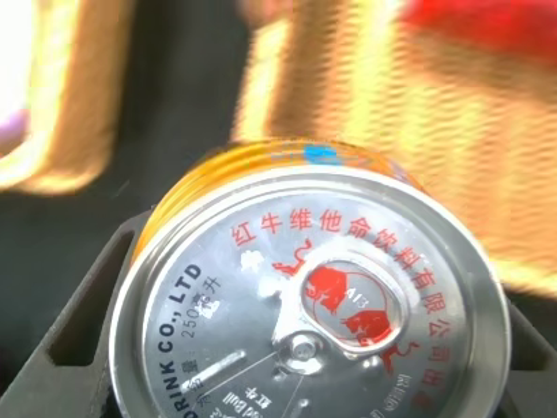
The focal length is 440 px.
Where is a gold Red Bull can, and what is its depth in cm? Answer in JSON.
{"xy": [311, 320], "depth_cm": 8.0}
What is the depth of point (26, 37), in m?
0.21
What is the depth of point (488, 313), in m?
0.08
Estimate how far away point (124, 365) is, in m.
0.08
